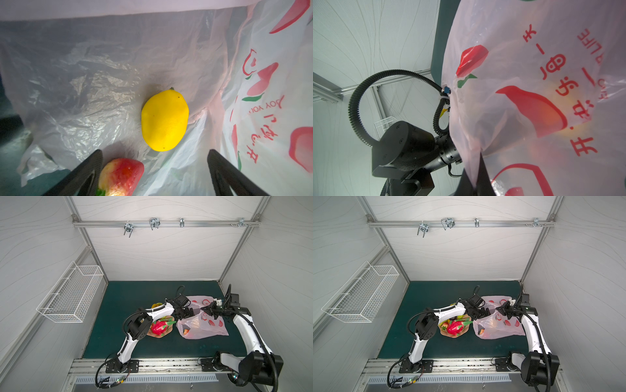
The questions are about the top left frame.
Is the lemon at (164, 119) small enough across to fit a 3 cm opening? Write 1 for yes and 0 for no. 0
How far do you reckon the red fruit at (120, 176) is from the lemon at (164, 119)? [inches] It's about 3.3 in.
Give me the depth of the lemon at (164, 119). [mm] About 133 mm from the camera.
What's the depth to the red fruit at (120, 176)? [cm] About 13.3 cm.
